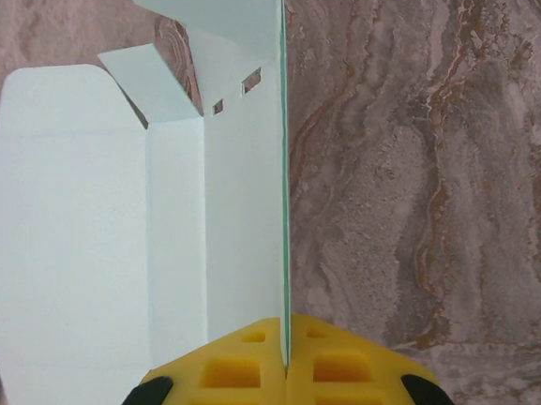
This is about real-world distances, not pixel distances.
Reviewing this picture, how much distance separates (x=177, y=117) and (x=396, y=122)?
0.164 metres

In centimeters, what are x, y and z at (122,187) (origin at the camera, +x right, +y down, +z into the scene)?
(-9.6, -0.9, 23.9)

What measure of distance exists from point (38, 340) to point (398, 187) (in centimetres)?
26.5

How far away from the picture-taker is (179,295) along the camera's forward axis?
23.4cm

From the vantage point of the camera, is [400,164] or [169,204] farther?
[400,164]

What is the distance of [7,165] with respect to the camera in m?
0.240

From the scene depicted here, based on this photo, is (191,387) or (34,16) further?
(34,16)

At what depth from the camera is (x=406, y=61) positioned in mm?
287

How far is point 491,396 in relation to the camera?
0.869ft

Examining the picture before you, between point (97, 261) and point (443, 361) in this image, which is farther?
point (443, 361)

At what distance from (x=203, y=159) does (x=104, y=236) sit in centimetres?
8.1

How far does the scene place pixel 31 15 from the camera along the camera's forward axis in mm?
262

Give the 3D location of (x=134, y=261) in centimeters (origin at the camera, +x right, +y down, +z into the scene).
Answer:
(-8.6, 3.7, 23.6)

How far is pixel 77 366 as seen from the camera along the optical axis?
0.234m

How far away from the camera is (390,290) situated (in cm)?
26.6

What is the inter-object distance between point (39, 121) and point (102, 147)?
4.6 cm

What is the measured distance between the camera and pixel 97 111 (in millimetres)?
245
